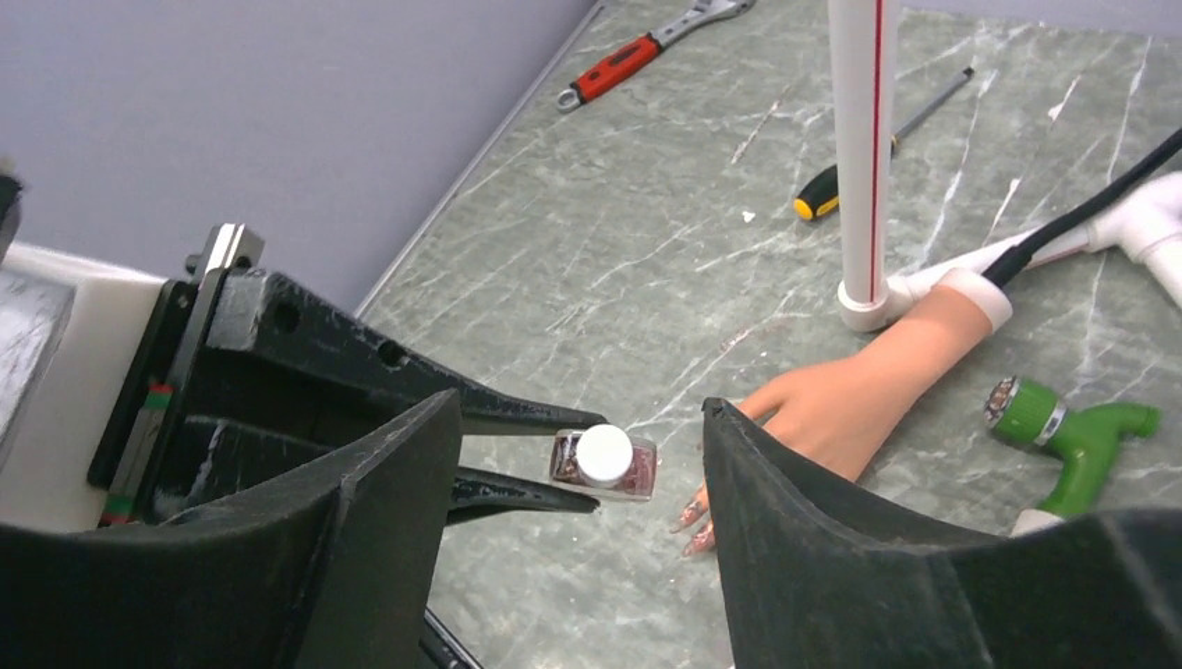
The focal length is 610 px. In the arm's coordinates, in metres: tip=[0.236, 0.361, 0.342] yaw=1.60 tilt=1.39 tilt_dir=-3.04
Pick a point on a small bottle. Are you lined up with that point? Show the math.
Small bottle: at (601, 460)
Going straight down, the gripper lands at: (627, 447)
Offset right in the image: about -0.006 m
Offset up in the image: about -0.005 m
Image right, in the arm's axes = (cos(yaw), sin(yaw)) = (cos(1.60), sin(1.60)) = (-0.029, 1.000)
Image up, in the arm's axes = (-sin(yaw), cos(yaw)) = (-1.000, -0.029)
Move = offset right * image right + offset up * image up = -0.006 * (-0.029, 1.000) + (-0.005) * (-1.000, -0.029) = (0.005, -0.006) m
New position = tip + move = (0.236, 0.361) + (0.005, -0.006) = (0.241, 0.355) m
Length of the move = sqrt(0.005^2 + (-0.006)^2) = 0.008 m
Lined up (within 0.02 m)? 0.008 < 0.02, so yes
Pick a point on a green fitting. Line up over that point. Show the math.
Green fitting: at (1032, 418)
Going straight down, the gripper lands at: (627, 447)
Offset right in the image: about 0.169 m
Offset up in the image: about 0.076 m
Image right, in the arm's axes = (cos(yaw), sin(yaw)) = (cos(1.60), sin(1.60)) = (-0.029, 1.000)
Image up, in the arm's axes = (-sin(yaw), cos(yaw)) = (-1.000, -0.029)
Move = offset right * image right + offset up * image up = 0.169 * (-0.029, 1.000) + 0.076 * (-1.000, -0.029) = (-0.081, 0.167) m
New position = tip + move = (0.236, 0.361) + (-0.081, 0.167) = (0.155, 0.528) m
Length of the move = sqrt((-0.081)^2 + 0.167^2) = 0.186 m
Lined up before the move (within 0.02 m)? 0.186 >= 0.02, so no
